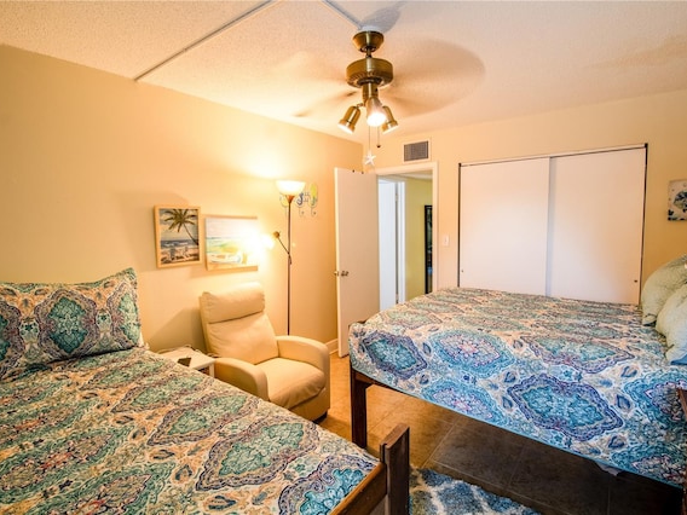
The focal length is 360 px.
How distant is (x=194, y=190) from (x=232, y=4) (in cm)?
149

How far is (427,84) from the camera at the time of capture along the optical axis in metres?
2.51

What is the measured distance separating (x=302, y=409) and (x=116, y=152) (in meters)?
2.13

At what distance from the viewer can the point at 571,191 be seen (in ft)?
10.8

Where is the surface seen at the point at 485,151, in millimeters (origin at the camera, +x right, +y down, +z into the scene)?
(1435, -1071, 3626)

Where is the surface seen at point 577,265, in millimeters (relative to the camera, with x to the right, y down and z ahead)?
(2133, 72, 3284)

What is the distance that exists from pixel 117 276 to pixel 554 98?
3466mm

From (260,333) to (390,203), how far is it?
11.0 feet

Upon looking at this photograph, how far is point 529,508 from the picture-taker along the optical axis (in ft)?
5.90

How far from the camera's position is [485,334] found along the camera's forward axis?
192 centimetres

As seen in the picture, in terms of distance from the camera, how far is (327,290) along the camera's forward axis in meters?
3.99

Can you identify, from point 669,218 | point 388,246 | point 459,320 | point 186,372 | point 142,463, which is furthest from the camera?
point 388,246

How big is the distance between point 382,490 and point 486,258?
3039 mm

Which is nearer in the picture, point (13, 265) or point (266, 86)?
point (13, 265)

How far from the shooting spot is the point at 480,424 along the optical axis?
254cm

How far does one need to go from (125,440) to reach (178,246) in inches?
67.4

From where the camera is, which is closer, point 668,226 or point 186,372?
point 186,372

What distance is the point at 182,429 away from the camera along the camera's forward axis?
125 centimetres

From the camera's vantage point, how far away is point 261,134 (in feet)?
10.5

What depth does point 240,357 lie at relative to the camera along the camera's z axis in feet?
8.57

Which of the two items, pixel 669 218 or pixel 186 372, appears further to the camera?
pixel 669 218

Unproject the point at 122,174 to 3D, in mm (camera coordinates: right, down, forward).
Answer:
(-1488, -558, 2370)

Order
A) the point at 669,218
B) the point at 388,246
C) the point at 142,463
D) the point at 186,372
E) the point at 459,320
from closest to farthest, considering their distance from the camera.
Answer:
the point at 142,463
the point at 186,372
the point at 459,320
the point at 669,218
the point at 388,246
